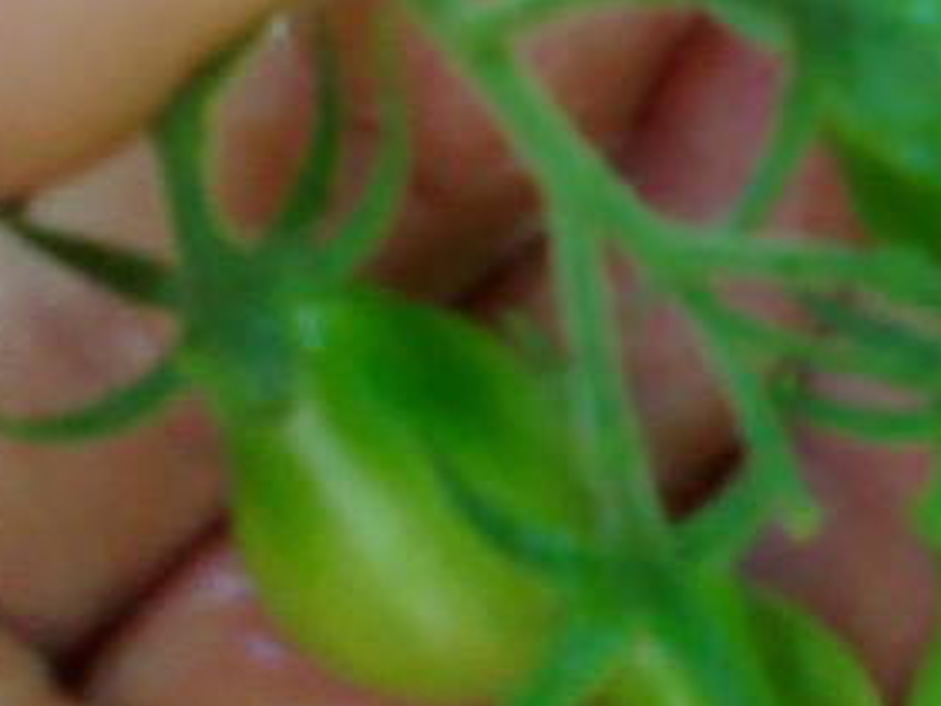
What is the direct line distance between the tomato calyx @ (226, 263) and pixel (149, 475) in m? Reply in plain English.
Measured point to point, the tomato calyx @ (226, 263) and pixel (149, 475) are 0.062 metres apart.
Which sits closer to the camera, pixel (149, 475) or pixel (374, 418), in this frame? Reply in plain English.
Looking at pixel (149, 475) and pixel (374, 418), what sits nearer the lens is pixel (374, 418).
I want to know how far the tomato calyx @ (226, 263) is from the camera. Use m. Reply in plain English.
The distance between the camera and the tomato calyx @ (226, 263) comes out to 0.209 metres.
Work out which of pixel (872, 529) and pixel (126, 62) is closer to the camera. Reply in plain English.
Of pixel (872, 529) and pixel (126, 62), the lower depth value goes to pixel (126, 62).
